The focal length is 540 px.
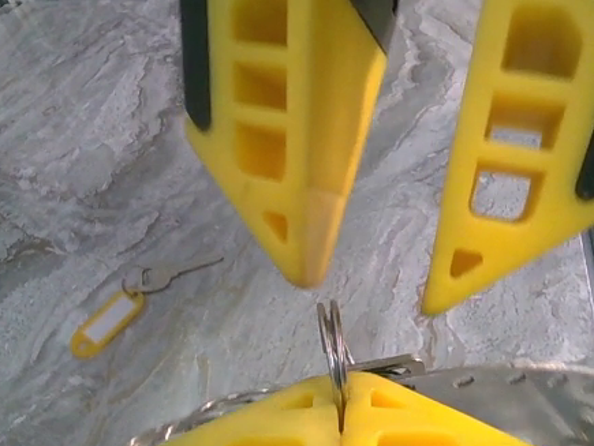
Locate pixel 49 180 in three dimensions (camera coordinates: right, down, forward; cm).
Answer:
(-19.1, -3.3, 42.6)

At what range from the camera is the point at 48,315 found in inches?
13.06

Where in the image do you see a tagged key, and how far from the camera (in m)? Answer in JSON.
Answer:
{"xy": [109, 323], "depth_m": 0.317}

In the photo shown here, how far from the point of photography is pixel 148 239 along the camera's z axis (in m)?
0.360

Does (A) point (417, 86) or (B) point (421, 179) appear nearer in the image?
(B) point (421, 179)

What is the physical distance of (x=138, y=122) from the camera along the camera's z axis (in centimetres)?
46.0

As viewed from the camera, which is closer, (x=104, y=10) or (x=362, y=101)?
(x=362, y=101)

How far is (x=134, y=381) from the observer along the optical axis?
289mm

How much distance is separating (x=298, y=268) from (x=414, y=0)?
497mm

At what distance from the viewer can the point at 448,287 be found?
9.3 cm

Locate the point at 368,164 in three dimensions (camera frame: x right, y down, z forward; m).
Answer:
(0.050, -0.041, 0.370)

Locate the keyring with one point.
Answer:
(332, 348)

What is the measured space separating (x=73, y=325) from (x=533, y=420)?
25.3 centimetres

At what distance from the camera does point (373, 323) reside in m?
0.285

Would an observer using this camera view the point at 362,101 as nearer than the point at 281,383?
Yes

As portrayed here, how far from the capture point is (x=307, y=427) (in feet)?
0.240

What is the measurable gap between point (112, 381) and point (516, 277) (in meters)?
0.224

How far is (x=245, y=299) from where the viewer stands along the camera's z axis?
12.28 inches

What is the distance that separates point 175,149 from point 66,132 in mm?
114
